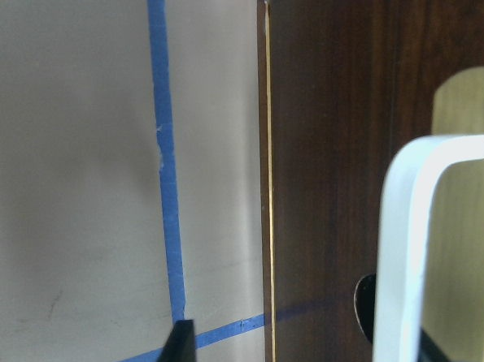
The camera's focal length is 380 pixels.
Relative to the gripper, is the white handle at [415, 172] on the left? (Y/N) N
